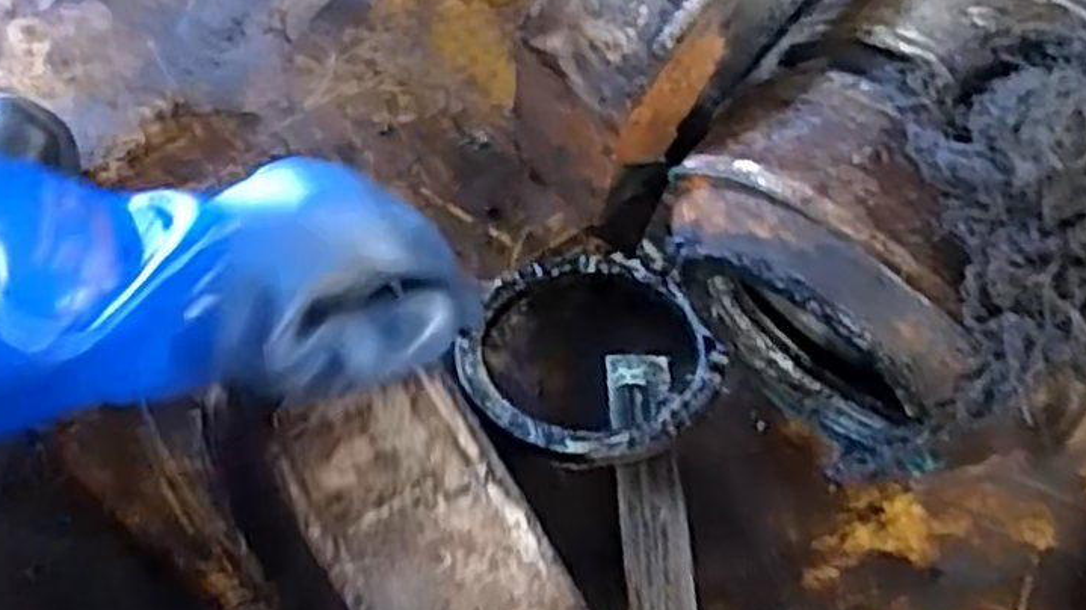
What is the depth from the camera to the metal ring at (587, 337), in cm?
62.1
